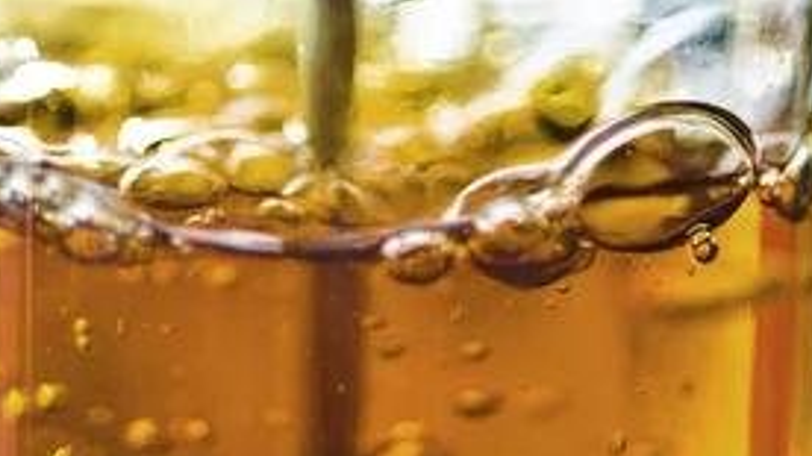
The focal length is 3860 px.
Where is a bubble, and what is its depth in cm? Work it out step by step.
Position in the image: (663, 180)
Endpoints: (569, 198), (757, 142)
Size in pixels = √((757 - 569)² + (198 - 142)²) = 196 px
Real size ≈ 1.8 cm
Distance = focal length · real size / size in pixels = 3860 · 1.8 / 196 = 35.4 cm
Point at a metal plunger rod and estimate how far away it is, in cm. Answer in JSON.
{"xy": [330, 386], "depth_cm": 33.6}
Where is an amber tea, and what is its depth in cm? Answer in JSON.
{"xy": [298, 439], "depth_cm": 33.6}
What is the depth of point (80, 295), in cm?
33.7
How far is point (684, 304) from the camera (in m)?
0.348
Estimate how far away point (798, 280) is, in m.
0.366
